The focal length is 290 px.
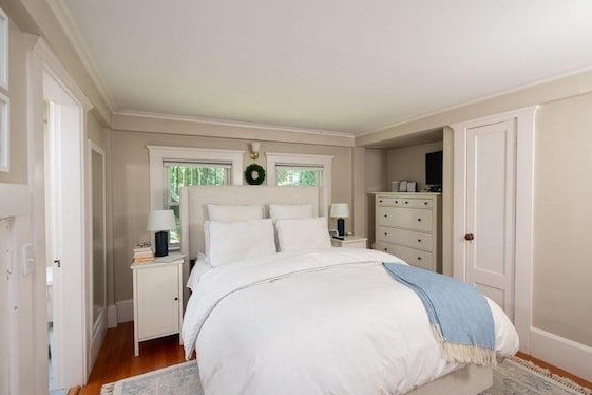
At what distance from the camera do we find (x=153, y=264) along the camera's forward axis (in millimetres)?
2650

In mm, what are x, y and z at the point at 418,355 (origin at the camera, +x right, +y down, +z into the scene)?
(644, 829, 1553)

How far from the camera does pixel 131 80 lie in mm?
2386

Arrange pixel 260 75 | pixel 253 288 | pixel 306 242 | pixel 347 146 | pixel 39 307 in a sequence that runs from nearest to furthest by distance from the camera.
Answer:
pixel 39 307 < pixel 253 288 < pixel 260 75 < pixel 306 242 < pixel 347 146

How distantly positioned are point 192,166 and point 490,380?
3511 millimetres

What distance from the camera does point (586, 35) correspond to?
1708mm

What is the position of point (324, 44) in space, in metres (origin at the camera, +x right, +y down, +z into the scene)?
(0.18, -0.95, 1.81)

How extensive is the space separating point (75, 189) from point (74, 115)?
521 millimetres

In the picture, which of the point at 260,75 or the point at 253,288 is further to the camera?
the point at 260,75

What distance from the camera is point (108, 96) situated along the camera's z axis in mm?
2722

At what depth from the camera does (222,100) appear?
2.91 m

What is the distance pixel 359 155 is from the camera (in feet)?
15.3

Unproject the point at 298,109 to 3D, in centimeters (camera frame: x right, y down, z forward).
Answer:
(2, -97, 322)

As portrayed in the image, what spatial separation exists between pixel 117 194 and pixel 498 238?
3956mm

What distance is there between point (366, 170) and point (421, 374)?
3.57 metres

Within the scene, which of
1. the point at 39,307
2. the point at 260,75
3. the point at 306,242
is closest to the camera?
the point at 39,307

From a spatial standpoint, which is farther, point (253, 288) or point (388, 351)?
point (253, 288)

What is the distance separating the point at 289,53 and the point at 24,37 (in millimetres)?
1321

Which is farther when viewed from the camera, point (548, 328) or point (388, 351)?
point (548, 328)

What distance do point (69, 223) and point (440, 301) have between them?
8.33 ft

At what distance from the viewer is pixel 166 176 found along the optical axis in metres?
3.55

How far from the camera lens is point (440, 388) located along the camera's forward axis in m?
1.73

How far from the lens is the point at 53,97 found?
74.9 inches
